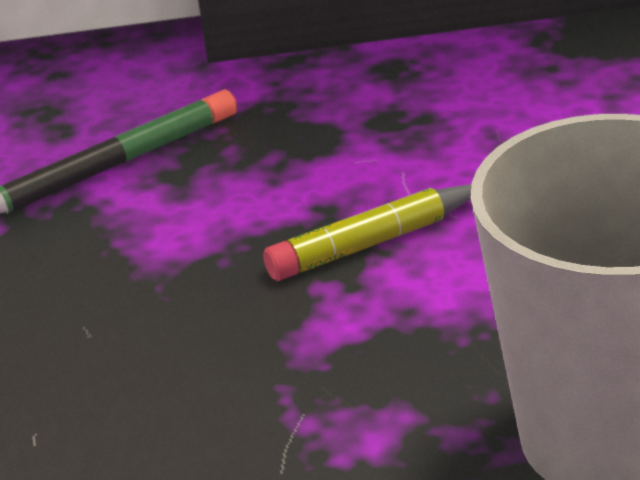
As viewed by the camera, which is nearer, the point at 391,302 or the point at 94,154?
the point at 391,302

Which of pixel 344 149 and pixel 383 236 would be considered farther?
pixel 344 149

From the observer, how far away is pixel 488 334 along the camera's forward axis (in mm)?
512

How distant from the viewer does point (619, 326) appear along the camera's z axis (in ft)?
1.31

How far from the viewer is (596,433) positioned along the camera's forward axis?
1.409 feet

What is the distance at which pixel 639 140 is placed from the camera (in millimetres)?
446

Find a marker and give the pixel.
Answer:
(362, 231)

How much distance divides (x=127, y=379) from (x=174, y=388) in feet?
0.06

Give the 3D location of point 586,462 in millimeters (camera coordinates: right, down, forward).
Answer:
(73, 61, 439)

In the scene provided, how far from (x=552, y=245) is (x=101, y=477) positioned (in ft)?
0.49

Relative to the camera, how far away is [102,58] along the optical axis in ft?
2.25

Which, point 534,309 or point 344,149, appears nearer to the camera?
point 534,309

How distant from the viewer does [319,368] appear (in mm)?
506

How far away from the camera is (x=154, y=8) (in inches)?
26.79

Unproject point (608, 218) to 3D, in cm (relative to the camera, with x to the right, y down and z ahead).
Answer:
(8.3, -0.6, 46.0)

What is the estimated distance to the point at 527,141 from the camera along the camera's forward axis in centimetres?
44.2

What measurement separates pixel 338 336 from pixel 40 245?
0.12 meters

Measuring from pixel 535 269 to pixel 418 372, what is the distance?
0.362 feet
